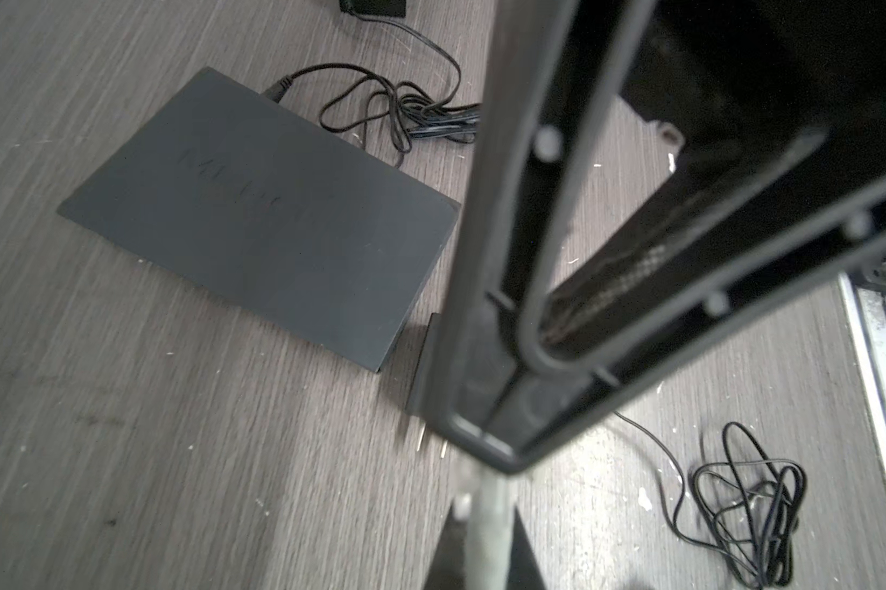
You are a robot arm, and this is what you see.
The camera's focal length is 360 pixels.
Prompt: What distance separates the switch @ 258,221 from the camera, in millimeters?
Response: The camera is 183 millimeters from the switch @ 258,221.

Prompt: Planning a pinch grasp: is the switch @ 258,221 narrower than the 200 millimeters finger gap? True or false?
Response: True.

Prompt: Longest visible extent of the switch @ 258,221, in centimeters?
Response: Maybe 16.1 centimeters.

